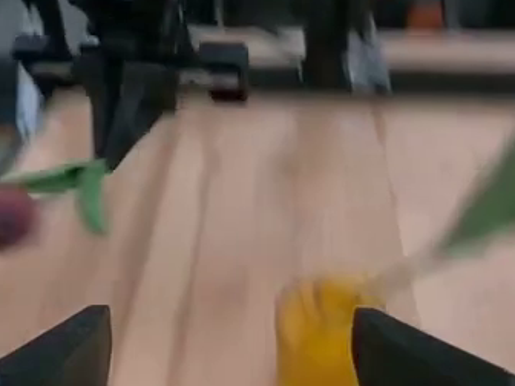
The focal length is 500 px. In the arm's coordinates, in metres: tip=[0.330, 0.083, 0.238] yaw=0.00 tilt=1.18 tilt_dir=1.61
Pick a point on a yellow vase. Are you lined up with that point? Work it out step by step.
Yellow vase: at (318, 305)
Going straight down, the gripper lands: below the picture
Gap right in the picture ≈ 0.052 m
Gap up in the picture ≈ 0.124 m
Picture right, in the arm's axes = (cos(yaw), sin(yaw)) = (cos(0.00), sin(0.00)) = (1.000, 0.000)
Picture up, in the arm's axes = (-sin(yaw), cos(yaw)) = (0.000, 1.000)
Move = gap right × picture right + gap up × picture up = 0.052 × (1.000, 0.000) + 0.124 × (0.000, 1.000) = (0.052, 0.124) m
New position = tip + move = (0.330, 0.083) + (0.052, 0.124) = (0.382, 0.207) m
Length of the move = √(0.052² + 0.124²) = 0.134 m
Lined up (within 0.02 m)? 0.134 ≥ 0.02, so no
